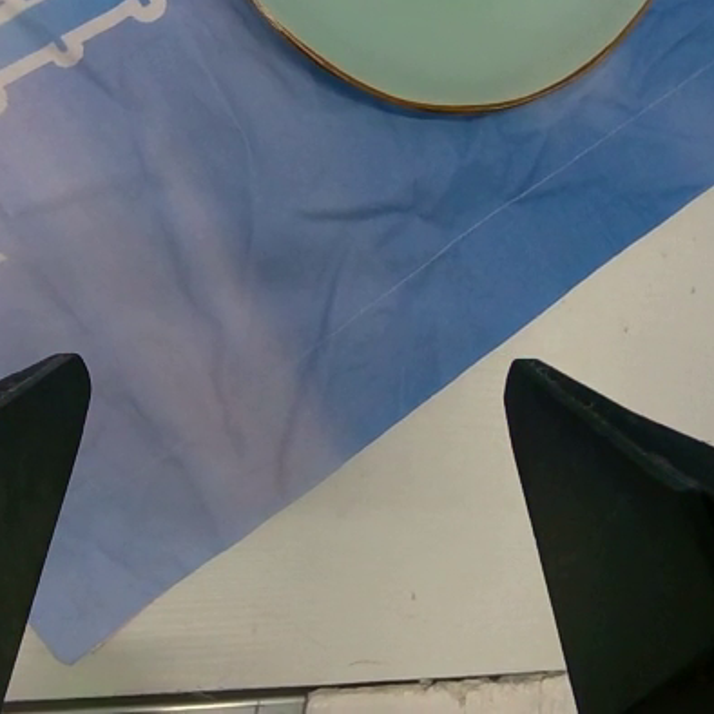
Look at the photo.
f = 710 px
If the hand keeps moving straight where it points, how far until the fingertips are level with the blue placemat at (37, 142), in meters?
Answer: Around 0.115 meters
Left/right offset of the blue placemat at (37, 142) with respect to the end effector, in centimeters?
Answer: Left 9.5 centimeters
